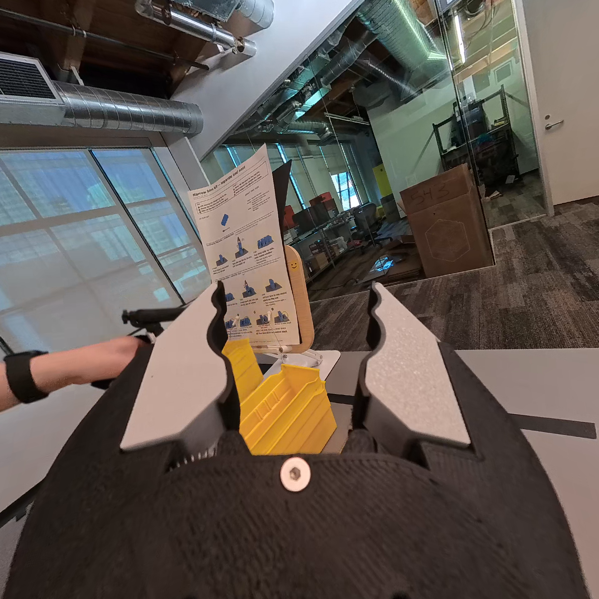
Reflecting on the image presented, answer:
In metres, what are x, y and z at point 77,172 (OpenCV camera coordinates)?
(-2.424, -1.381, 2.744)

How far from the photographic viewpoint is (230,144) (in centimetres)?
437.6

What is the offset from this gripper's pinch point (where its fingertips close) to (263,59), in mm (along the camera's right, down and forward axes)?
(-345, -2319, 2289)

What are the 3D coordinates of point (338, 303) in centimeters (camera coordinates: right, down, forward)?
(49.7, 4.9, 318.8)

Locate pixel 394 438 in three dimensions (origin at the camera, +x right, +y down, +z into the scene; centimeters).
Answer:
(2.5, 3.6, 6.5)

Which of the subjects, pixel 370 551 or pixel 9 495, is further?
pixel 9 495

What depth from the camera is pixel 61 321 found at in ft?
8.08

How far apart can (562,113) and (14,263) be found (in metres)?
5.56

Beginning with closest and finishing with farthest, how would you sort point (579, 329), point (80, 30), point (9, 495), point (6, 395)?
point (6, 395)
point (579, 329)
point (80, 30)
point (9, 495)

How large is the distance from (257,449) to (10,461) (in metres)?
3.06

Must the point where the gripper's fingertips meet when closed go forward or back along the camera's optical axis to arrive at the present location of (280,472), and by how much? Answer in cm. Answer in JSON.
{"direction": "back", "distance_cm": 10.2}

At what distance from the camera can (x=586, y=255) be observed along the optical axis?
1869mm

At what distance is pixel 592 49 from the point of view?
2.32 meters

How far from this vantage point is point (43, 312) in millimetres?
2379

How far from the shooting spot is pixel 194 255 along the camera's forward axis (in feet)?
11.84

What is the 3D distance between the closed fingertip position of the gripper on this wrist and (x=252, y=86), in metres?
3.34

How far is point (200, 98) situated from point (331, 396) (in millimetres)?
3794

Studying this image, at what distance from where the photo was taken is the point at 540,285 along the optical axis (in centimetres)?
178.3

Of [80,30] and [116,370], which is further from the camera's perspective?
[80,30]

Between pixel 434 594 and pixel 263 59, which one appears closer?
pixel 434 594

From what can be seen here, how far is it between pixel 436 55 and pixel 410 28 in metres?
1.82

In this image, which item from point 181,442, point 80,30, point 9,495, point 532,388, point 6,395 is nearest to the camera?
point 181,442

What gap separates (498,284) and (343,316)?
1375 mm

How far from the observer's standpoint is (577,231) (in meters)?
2.26

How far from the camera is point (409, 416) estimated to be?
2.54 inches

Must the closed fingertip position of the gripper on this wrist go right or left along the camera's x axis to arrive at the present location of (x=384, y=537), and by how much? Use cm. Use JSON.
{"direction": "right", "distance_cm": 1.6}

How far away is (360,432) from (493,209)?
508.7 cm
